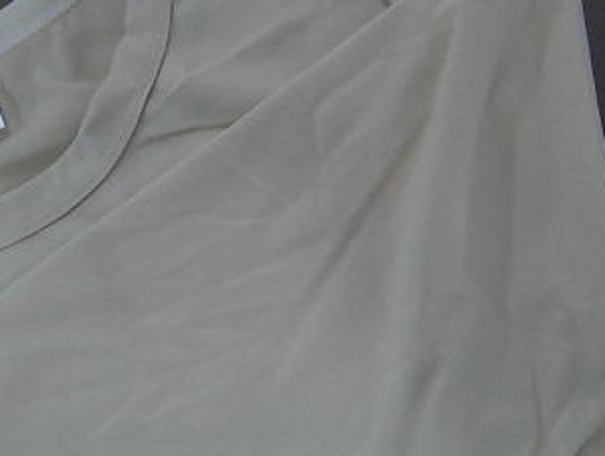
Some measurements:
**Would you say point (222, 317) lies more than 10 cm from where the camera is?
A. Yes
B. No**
A. Yes

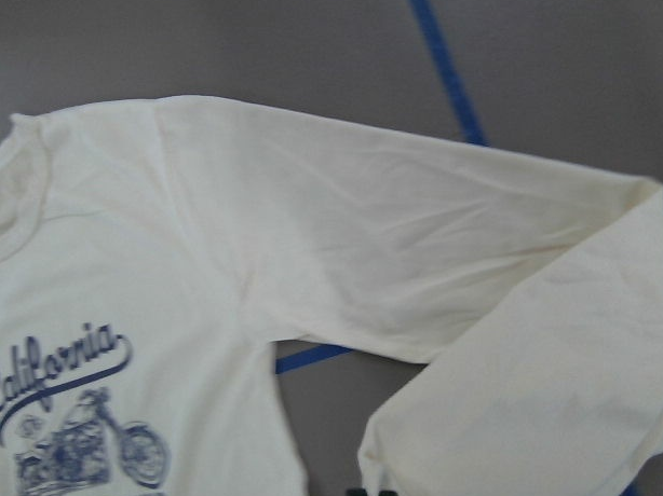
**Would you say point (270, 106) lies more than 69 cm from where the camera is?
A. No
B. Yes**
A. No

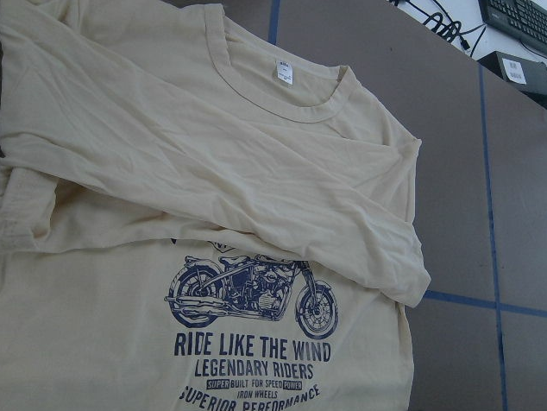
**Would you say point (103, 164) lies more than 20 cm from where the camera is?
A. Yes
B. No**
A. Yes

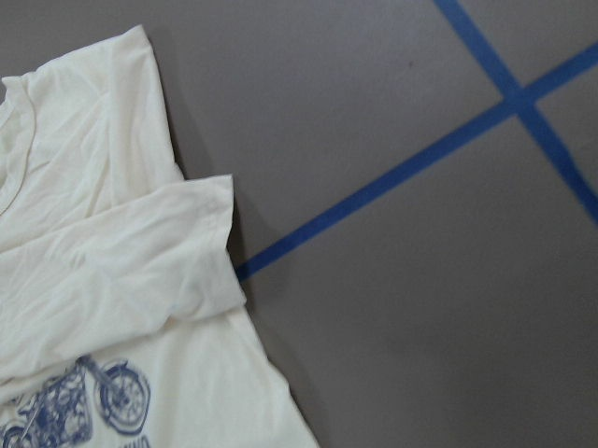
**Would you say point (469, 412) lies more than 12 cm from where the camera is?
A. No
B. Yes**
B. Yes

